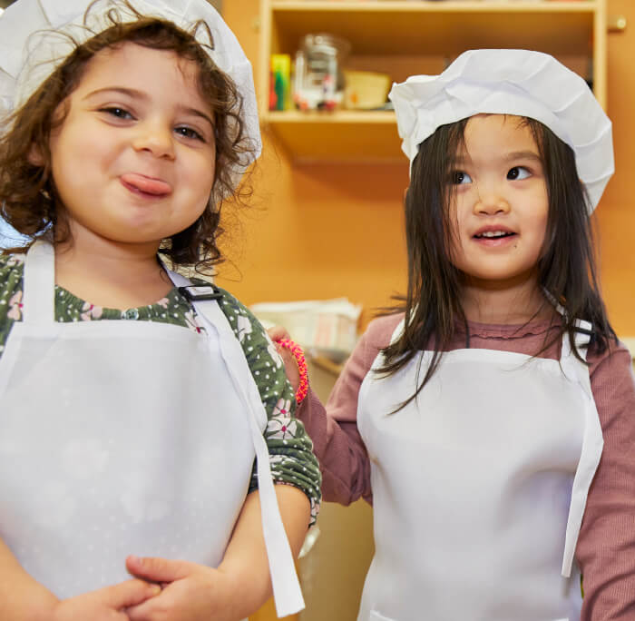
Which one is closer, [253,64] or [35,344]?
[35,344]

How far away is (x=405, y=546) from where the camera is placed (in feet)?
2.90

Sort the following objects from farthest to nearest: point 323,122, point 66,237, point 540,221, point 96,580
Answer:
point 323,122 → point 540,221 → point 66,237 → point 96,580

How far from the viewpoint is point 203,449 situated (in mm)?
643

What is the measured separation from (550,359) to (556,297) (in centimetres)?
10

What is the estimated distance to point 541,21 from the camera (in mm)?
1788

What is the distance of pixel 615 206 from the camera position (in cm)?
199

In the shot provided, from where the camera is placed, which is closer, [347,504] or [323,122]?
[347,504]

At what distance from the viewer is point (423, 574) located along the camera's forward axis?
0.86 metres

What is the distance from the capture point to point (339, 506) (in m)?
1.02

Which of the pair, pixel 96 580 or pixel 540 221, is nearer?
pixel 96 580

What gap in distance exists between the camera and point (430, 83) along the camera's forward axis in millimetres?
927

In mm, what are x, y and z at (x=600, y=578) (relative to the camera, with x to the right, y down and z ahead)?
(311, 295, 799)

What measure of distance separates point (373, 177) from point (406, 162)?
10cm

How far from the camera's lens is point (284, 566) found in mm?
628

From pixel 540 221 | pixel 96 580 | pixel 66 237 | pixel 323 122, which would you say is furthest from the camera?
pixel 323 122

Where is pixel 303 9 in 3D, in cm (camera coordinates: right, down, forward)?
(-3, -73, 177)

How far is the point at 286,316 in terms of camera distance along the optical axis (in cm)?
186

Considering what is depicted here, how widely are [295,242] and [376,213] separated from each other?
0.80 feet

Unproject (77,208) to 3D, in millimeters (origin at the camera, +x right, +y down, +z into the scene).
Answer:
(-215, -92, 652)

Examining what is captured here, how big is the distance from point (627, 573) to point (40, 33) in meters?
0.81

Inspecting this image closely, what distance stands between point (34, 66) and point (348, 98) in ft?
4.15

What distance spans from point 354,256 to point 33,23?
4.70 feet
